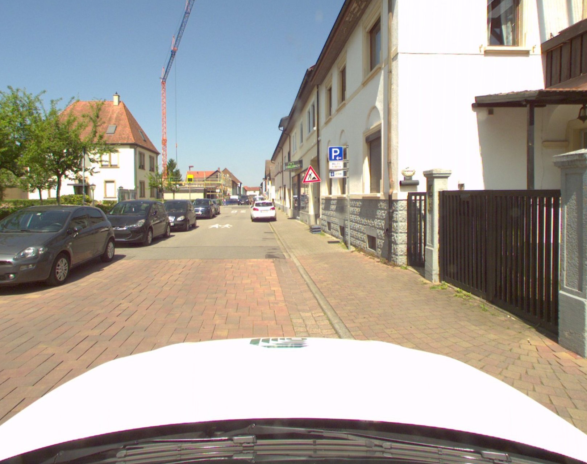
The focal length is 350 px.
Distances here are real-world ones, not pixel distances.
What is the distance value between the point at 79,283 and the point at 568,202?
7.58 metres

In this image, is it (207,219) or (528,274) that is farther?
(207,219)

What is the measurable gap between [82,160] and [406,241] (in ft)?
39.4

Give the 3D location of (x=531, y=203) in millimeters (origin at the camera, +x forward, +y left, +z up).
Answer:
(4146, -2690, 332)

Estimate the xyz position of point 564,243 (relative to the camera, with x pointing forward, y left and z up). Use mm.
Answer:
(3583, -2616, -95)

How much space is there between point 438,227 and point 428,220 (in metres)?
0.26

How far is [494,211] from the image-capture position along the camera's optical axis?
4.80 meters

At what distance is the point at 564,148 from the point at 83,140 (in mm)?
15457

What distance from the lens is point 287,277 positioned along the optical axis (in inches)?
295

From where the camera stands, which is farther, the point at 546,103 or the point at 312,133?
the point at 312,133

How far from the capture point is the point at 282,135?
104 ft

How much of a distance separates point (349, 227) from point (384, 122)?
334cm

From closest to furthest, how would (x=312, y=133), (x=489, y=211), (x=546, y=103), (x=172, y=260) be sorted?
(x=489, y=211) < (x=546, y=103) < (x=172, y=260) < (x=312, y=133)

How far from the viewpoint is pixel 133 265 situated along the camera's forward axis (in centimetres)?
860

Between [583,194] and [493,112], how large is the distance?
509cm

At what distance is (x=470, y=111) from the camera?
7.57 m

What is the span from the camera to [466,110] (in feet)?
24.8

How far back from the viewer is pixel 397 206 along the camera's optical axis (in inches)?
298

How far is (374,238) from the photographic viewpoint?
9.45 metres

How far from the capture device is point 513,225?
4460 millimetres

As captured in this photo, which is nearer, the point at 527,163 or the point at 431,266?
the point at 431,266

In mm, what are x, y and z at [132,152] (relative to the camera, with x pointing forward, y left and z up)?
(38438, 18396, 8899)

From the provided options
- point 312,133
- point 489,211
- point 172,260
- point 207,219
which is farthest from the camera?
point 207,219
